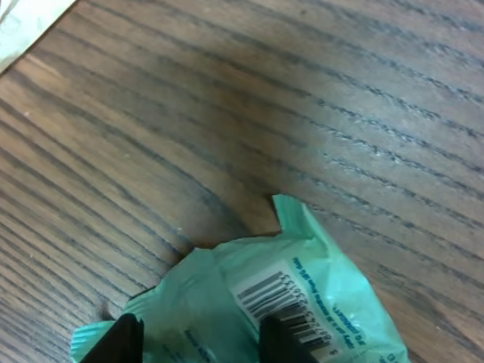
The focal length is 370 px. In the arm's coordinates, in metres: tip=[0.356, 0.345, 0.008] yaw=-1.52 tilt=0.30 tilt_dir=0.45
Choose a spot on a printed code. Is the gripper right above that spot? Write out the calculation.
Printed code: at (268, 295)
Where the gripper would land: (210, 336)
Offset right in the image ≈ 0.014 m
Offset up in the image ≈ 0.013 m
Image right, in the arm's axes = (cos(yaw), sin(yaw)) = (cos(-1.52), sin(-1.52)) = (0.051, -0.999)
Image up, in the arm's axes = (-sin(yaw), cos(yaw)) = (0.999, 0.051)
Move = offset right × image right + offset up × image up = 0.014 × (0.051, -0.999) + 0.013 × (0.999, 0.051) = (0.014, -0.013) m
Target = tip + move = (0.356, 0.345) + (0.014, -0.013) = (0.370, 0.332) m
Distance to move = √(0.014² + (-0.013)²) = 0.019 m
Lined up (within 0.02 m)? 0.019 < 0.02, so yes
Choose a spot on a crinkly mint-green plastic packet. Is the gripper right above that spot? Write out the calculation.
Crinkly mint-green plastic packet: at (287, 275)
Where the gripper would land: (210, 336)
Offset right in the image ≈ 0.018 m
Offset up in the image ≈ 0.018 m
Image right, in the arm's axes = (cos(yaw), sin(yaw)) = (cos(-1.52), sin(-1.52)) = (0.051, -0.999)
Image up, in the arm's axes = (-sin(yaw), cos(yaw)) = (0.999, 0.051)
Move = offset right × image right + offset up × image up = 0.018 × (0.051, -0.999) + 0.018 × (0.999, 0.051) = (0.019, -0.017) m
Target = tip + move = (0.356, 0.345) + (0.019, -0.017) = (0.375, 0.328) m
Distance to move = √(0.019² + (-0.017)²) = 0.025 m
Lined up (within 0.02 m)? 0.025 ≥ 0.02, so no
